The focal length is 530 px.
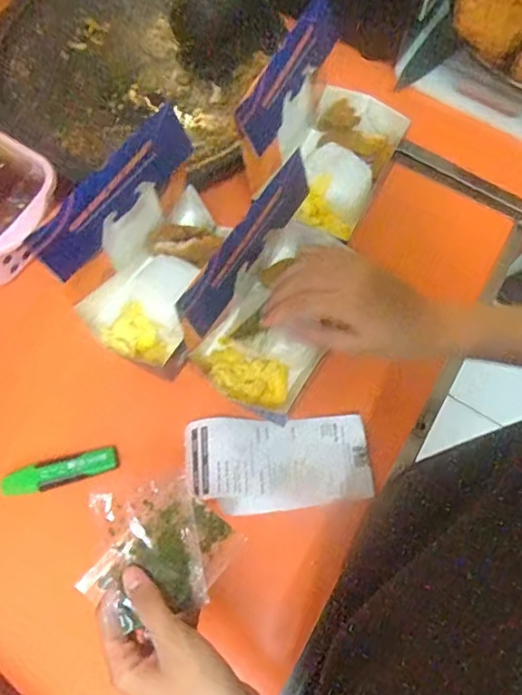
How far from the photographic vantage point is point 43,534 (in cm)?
54.2

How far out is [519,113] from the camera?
2.169ft

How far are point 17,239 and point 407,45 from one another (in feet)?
1.791

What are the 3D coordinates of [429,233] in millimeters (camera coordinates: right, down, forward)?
(220, -148, 687)

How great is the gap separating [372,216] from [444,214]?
0.298ft

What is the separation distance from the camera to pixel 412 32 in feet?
2.226

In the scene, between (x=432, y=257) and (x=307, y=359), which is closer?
(x=307, y=359)

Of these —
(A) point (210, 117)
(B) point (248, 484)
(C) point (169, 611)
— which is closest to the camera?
(C) point (169, 611)

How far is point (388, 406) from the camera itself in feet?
1.687

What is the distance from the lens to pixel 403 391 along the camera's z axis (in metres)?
0.512

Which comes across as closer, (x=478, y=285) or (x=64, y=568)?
(x=64, y=568)

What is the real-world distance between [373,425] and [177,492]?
0.711 ft

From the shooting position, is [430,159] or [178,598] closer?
[178,598]

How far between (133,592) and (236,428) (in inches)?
7.72

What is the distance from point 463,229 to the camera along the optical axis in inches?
26.16

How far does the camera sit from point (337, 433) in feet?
1.695

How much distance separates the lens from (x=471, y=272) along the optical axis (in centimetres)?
69.2

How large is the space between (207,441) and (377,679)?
0.846 ft

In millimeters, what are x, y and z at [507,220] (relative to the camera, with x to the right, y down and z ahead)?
(297, -152, 633)

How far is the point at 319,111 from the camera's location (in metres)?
0.631

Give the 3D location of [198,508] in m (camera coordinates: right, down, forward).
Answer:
(-0.046, 0.118, 0.387)

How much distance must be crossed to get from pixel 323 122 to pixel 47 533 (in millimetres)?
556

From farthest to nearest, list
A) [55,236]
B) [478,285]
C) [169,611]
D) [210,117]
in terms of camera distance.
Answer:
1. [478,285]
2. [210,117]
3. [55,236]
4. [169,611]
